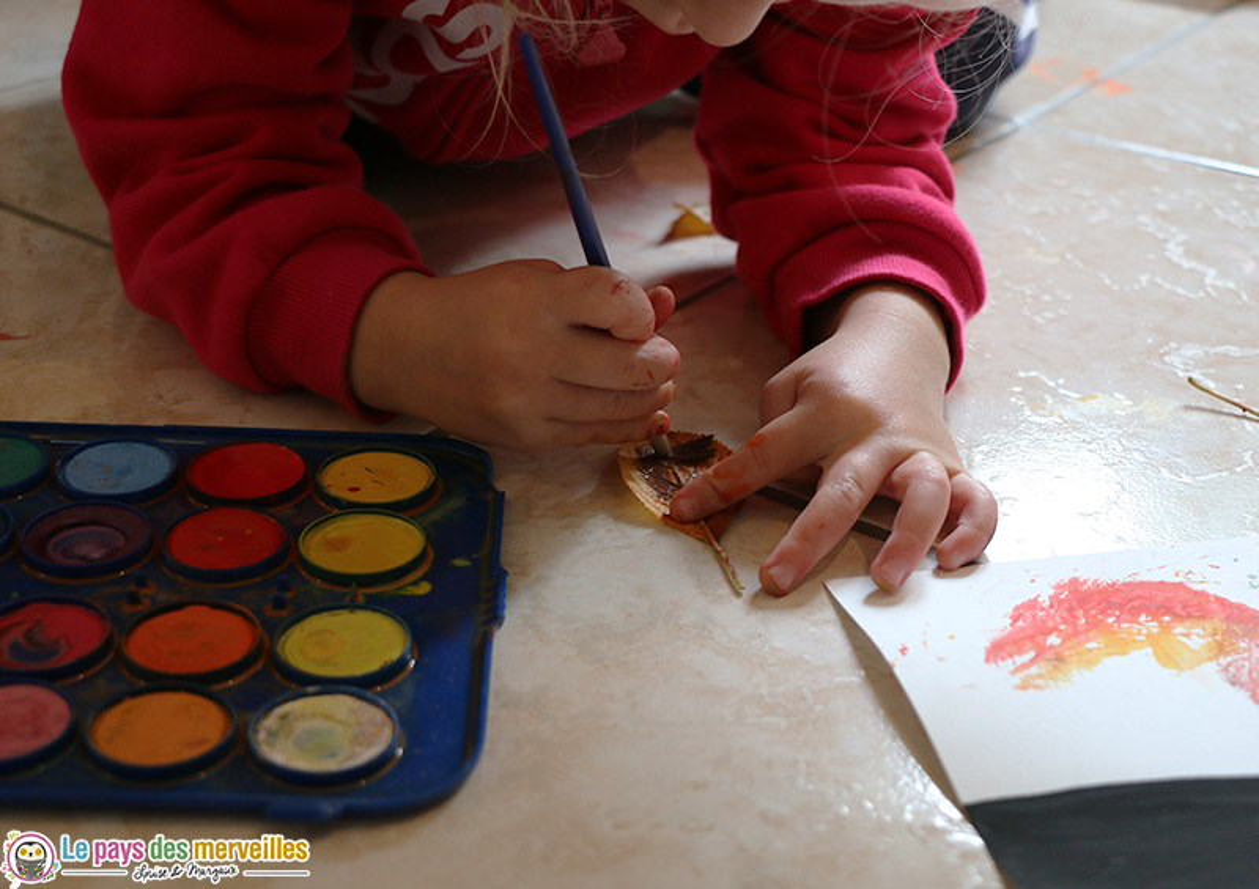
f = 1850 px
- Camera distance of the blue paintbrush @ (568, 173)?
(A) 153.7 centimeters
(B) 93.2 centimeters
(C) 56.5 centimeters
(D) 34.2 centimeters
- (C) 56.5 centimeters
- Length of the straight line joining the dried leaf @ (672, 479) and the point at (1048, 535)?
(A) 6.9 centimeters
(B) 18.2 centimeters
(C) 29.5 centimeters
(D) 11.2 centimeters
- (D) 11.2 centimeters
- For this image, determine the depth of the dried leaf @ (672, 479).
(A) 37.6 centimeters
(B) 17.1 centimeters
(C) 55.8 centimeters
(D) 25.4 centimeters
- (C) 55.8 centimeters
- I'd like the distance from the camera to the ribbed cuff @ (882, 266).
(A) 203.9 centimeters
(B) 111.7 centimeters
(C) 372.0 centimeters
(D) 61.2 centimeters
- (D) 61.2 centimeters
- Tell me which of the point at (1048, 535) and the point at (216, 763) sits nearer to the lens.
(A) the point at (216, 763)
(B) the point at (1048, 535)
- (A) the point at (216, 763)
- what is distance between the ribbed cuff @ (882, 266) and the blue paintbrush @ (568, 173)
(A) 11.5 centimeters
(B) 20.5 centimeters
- (A) 11.5 centimeters
